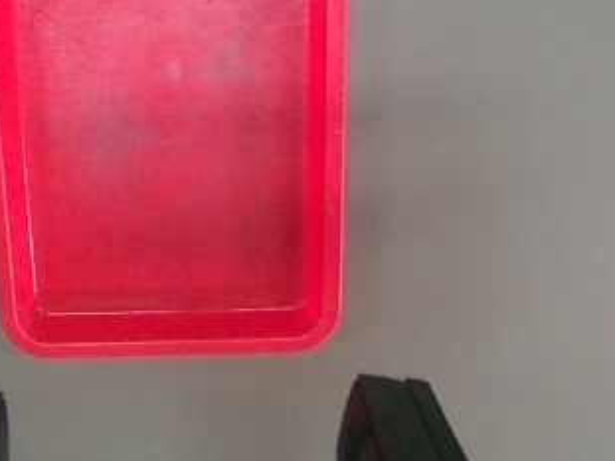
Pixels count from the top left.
Prompt: Report the depth value at the spot at (319, 30). I need it in cm. Tell me briefly.
Response: 55.2 cm, roughly.

Prompt: Distance of the spot at (406, 32) from the lens in cm? Tell me briefly.
Response: It's about 57.3 cm away.

Prompt: At what distance from the camera does the spot at (449, 256) appear in cm? Tell me briefly.
Response: I'd say 63.8 cm.

Prompt: Along the viewing direction, how far away is the spot at (610, 426) in cm? Tell me briefly.
Response: About 70.9 cm.

Prompt: Are the camera and the spot at (372, 183) separated by more than 30 cm? Answer yes or no.
Response: yes

